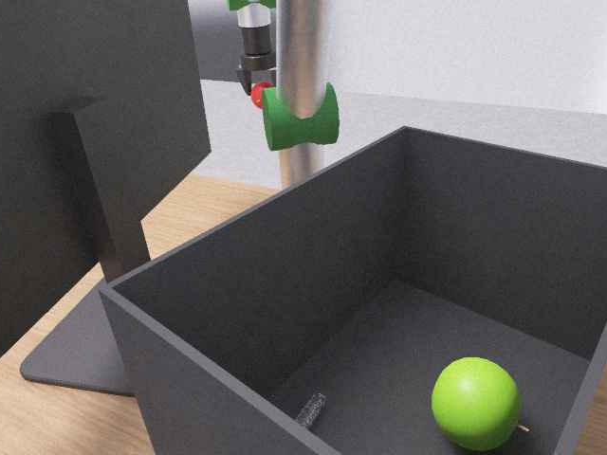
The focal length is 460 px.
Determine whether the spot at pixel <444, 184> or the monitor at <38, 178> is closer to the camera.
The monitor at <38, 178>.
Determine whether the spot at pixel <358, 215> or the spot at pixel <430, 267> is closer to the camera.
The spot at pixel <358, 215>.
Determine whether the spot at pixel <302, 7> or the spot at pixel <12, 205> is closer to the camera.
The spot at pixel <12, 205>.
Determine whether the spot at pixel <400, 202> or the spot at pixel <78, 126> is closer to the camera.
The spot at pixel <78, 126>.
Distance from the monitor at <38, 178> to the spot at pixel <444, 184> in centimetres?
41.5 cm.
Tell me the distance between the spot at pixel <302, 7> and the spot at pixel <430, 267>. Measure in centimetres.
34.5 cm.
